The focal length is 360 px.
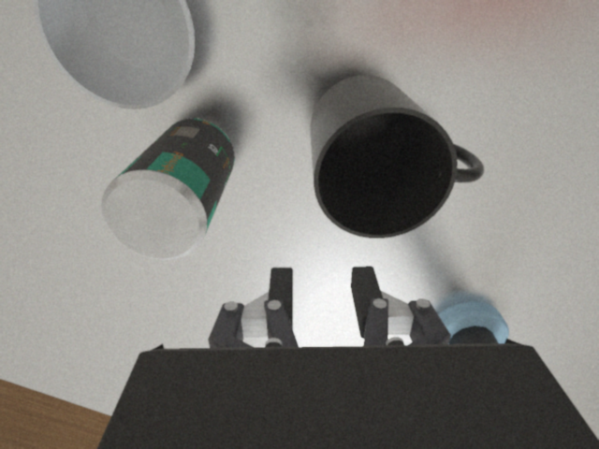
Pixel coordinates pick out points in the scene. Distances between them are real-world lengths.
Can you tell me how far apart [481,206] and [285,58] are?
0.234 metres

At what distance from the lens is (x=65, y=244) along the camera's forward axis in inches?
15.15

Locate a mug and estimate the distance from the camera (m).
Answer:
(382, 159), 0.328 m

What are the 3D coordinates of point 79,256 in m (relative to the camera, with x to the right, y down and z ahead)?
(-0.241, 0.035, 0.393)

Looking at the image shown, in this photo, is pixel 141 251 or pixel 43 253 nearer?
pixel 141 251

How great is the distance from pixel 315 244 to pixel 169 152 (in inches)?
7.49

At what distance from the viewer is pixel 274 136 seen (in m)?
0.321

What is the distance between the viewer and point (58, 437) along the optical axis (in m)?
1.730

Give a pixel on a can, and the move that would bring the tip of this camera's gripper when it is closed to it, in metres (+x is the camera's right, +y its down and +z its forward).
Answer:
(170,191), offset (-0.086, -0.042, 0.065)

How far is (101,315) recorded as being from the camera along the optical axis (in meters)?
0.440

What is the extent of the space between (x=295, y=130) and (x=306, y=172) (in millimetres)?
42

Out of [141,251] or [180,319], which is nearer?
[141,251]

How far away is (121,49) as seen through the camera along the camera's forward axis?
28.1 centimetres

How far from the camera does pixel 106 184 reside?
1.139ft

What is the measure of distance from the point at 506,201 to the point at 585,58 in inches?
5.17

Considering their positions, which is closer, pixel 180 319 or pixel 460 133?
pixel 460 133

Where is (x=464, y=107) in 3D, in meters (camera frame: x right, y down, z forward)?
(0.141, -0.100, 0.307)

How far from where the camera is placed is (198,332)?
0.455 metres

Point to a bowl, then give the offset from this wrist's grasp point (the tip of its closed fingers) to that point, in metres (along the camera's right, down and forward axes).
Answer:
(120,47), offset (-0.149, -0.161, 0.131)

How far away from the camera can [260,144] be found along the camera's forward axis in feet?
1.067
